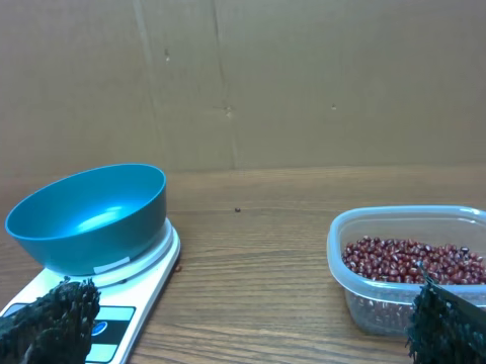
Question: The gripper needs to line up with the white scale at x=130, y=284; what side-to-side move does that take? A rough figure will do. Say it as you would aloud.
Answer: left by fourteen centimetres

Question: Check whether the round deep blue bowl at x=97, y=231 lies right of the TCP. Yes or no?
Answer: no

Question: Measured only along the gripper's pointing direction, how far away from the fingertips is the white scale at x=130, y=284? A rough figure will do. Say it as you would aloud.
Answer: twenty centimetres

